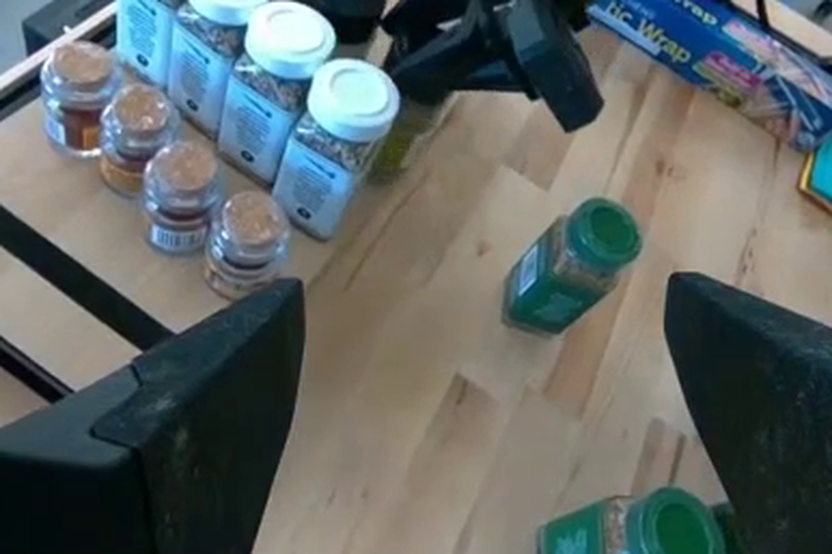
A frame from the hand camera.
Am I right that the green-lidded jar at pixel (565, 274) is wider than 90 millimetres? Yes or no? no
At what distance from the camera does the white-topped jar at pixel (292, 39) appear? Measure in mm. 353 millimetres
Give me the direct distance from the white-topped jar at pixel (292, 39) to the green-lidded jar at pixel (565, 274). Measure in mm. 211 millimetres
